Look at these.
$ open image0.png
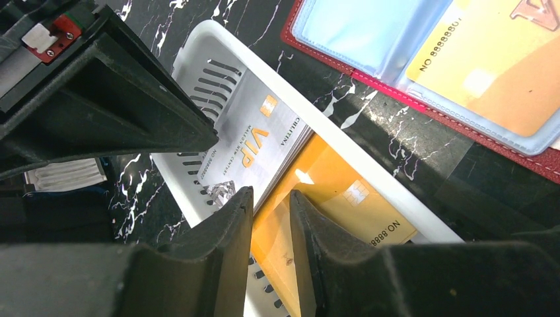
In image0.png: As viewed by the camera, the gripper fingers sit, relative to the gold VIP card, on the left.
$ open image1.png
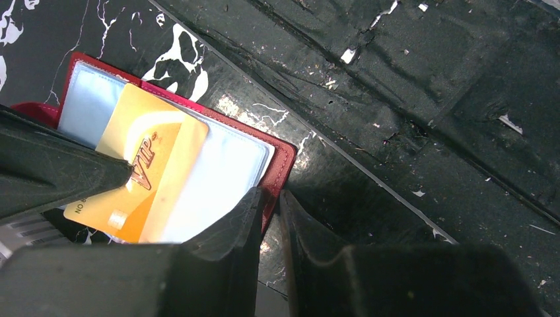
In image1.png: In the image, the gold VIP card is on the left.
